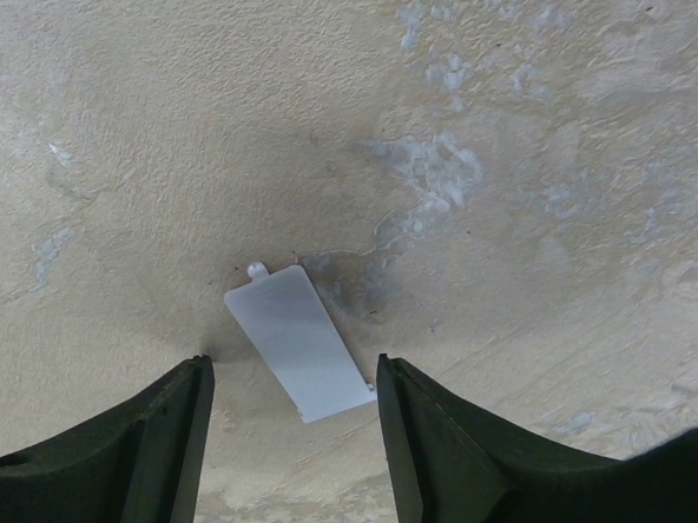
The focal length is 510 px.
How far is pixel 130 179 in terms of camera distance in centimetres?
11.8

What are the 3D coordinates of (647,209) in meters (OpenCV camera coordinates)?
(0.080, -0.014, 0.146)

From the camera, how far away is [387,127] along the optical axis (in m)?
0.121

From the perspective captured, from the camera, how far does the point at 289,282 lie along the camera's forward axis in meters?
0.141

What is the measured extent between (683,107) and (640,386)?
10.5cm

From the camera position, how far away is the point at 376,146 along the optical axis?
123 millimetres

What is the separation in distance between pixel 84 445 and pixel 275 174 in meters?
0.073

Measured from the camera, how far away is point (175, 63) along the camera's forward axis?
0.345ft

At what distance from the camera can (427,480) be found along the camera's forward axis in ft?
0.315

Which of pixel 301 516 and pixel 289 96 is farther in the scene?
pixel 301 516

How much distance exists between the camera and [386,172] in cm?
12.7

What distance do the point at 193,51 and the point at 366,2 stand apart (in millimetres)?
37

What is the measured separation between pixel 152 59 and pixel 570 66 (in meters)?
0.092

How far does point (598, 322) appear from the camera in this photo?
16.9 cm

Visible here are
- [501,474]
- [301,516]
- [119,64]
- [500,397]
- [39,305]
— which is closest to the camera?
[501,474]

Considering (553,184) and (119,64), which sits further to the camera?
(553,184)

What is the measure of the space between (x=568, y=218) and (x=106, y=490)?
12.8 centimetres

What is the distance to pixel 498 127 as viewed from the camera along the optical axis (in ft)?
0.411

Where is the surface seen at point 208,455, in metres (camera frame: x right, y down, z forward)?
(-0.051, 0.071, 0.182)

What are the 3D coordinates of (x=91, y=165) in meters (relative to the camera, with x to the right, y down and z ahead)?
(-0.060, -0.023, 0.115)

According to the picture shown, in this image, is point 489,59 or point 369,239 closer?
point 489,59

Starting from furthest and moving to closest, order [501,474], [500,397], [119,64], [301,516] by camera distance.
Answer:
[301,516], [500,397], [119,64], [501,474]
